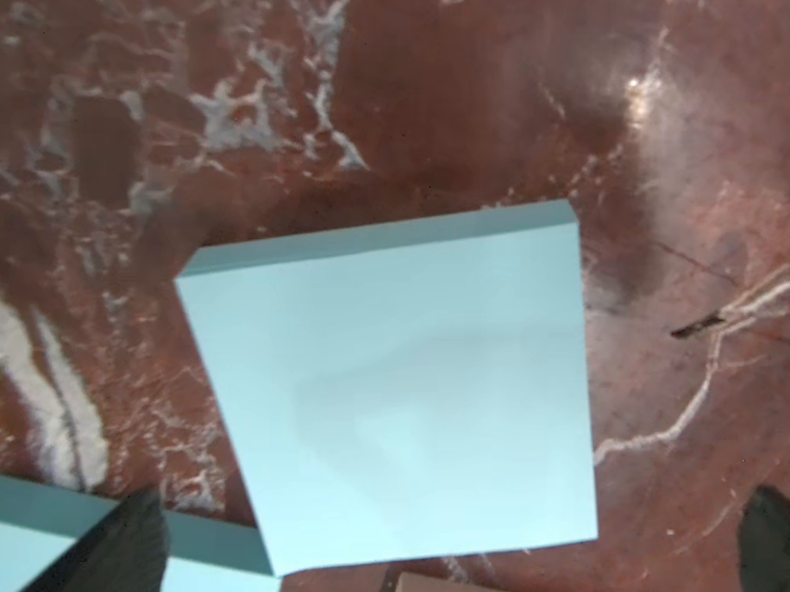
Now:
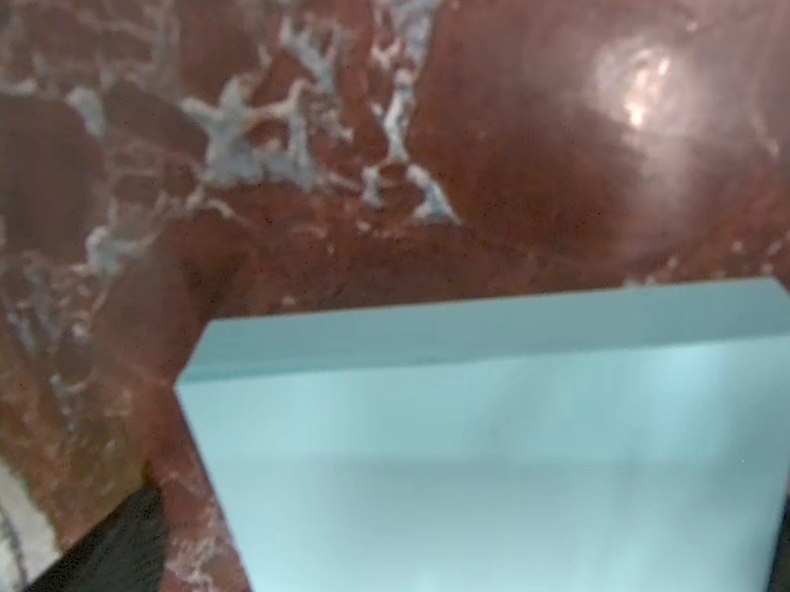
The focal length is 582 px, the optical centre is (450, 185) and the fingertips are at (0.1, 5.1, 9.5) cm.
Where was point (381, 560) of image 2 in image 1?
[328, 406]
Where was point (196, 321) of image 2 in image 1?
[199, 246]
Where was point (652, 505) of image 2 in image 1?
[498, 366]
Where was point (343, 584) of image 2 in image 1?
[301, 437]
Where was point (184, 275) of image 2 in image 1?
[193, 213]
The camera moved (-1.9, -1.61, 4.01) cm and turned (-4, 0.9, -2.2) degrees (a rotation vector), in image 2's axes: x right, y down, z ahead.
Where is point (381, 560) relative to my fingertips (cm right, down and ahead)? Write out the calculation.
Match in image 1: (328, 406)
Lens distortion: small
Without the rotation = (328, 406) rotated by (4, -0.9, 2.2) degrees = (314, 356)
Disparity in y = 356 − 560 = -204 px
Pixels from centre = 356 − 185 = 171 px
Depth = (focal length × move down − pixels from centre × move ahead) ÷ disparity = (582 × (-1.61) − 171 × 4.01) ÷ (-204) = (-937.02 − 685.71) ÷ (-204) = -1622.73 ÷ (-204) = 8.0 cm
Right of the camera ≈ -0.9 cm
Down from the camera ≈ 4.8 cm
From the fingertips = (right, down, depth) − fingertips = (-0.9, 4.8, 8.0) − (0.1, 5.1, 9.5) = (-1.0, -0.3, -1.5) cm
Is that point where the fingertips would close? yes
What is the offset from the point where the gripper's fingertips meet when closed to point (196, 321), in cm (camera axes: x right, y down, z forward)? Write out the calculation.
Match in image 1: (199, 246)
Lens distortion: small
Without the rotation = (199, 246) rotated by (4, -0.9, 2.2) degrees = (188, 196)
Disparity in y = 196 − 321 = -125 px
Pixels from centre = 196 − 185 = 11 px
Depth = (focal length × move down − pixels from centre × move ahead) ÷ disparity = (582 × (-1.61) − 11 × 4.01) ÷ (-125) = (-937.02 − 44.11) ÷ (-125) = -981.13 ÷ (-125) = 7.8 cm
Right of the camera = (x − centre x) × depth ÷ focal length = (196 − 450) × 7.8 ÷ 582 = -3.4 cm
Down from the camera = (y − centre y) × depth ÷ focal length = (321 − 185) × 7.8 ÷ 582 = 1.8 cm
From the fingertips = (right, down, depth) − fingertips = (-3.4, 1.8, 7.8) − (0.1, 5.1, 9.5) = (-3.5, -3.3, -1.7) cm
Is that point where the fingertips would close? no
